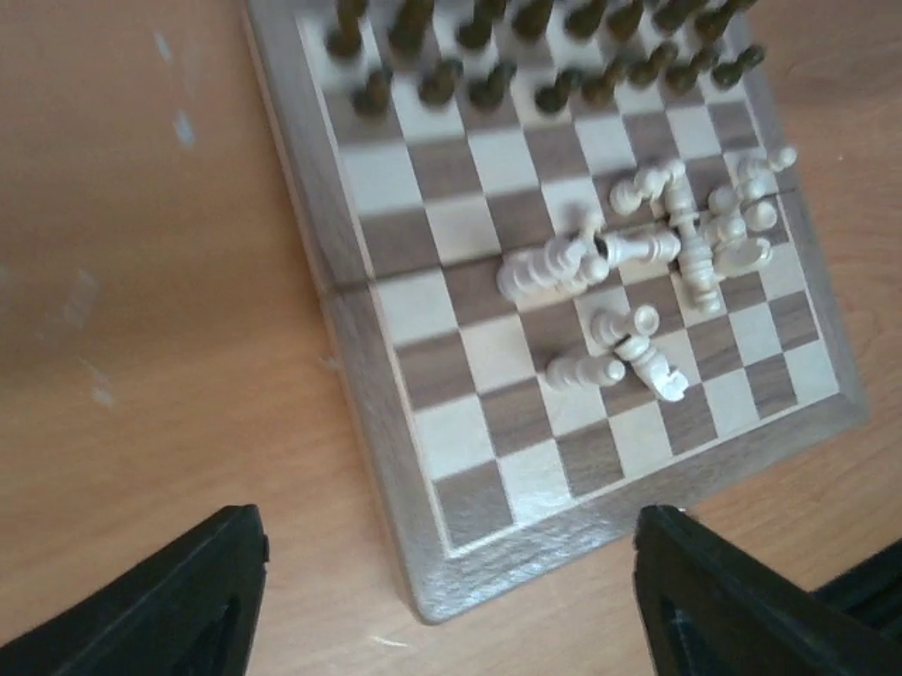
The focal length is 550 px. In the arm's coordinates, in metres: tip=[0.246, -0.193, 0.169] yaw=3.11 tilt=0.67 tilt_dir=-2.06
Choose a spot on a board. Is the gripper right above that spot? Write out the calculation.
Board: at (509, 475)
Spot straight below the gripper: (330, 472)
Gap right in the image ≈ 0.075 m
Gap up in the image ≈ -0.002 m
Image right, in the arm's axes = (cos(yaw), sin(yaw)) = (cos(3.11), sin(3.11)) = (-1.000, 0.032)
Image up, in the arm's axes = (-sin(yaw), cos(yaw)) = (-0.032, -1.000)
Move = gap right × image right + gap up × image up = 0.075 × (-1.000, 0.032) + (-0.002) × (-0.032, -1.000) = (-0.075, 0.004) m
Target = tip + move = (0.246, -0.193) + (-0.075, 0.004) = (0.171, -0.189) m
Distance to move = √((-0.075)² + 0.004²) = 0.075 m
Lined up (within 0.02 m)? 0.075 ≥ 0.02, so no
